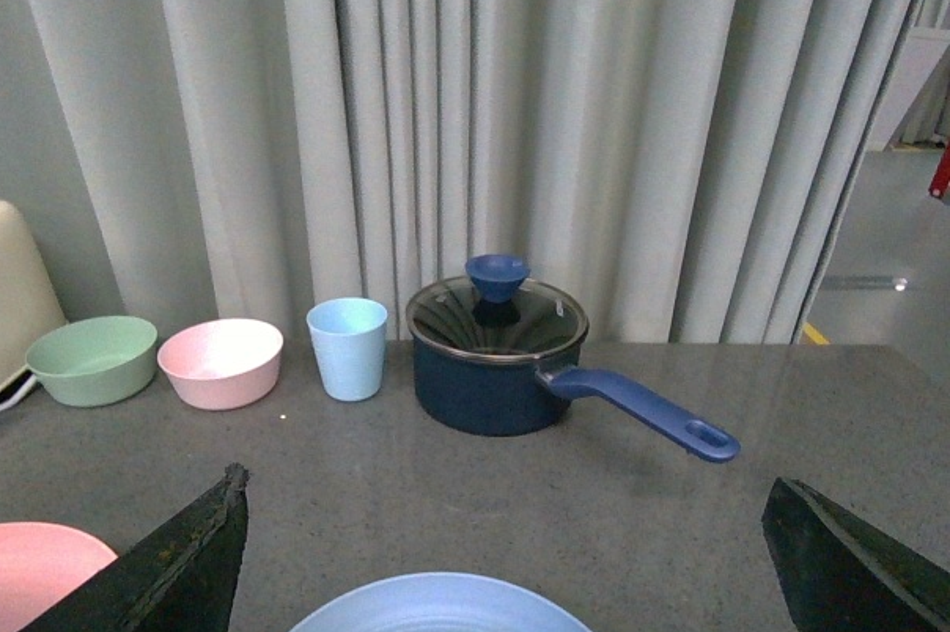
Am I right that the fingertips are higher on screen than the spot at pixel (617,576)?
Yes.

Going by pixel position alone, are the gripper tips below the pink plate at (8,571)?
No.

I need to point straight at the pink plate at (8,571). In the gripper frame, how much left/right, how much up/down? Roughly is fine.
The alignment correction needed for the pink plate at (8,571) in the gripper frame is 30cm to the left and 26cm down.

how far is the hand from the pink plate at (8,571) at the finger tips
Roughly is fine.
The fingertips are 44cm from the pink plate at (8,571).

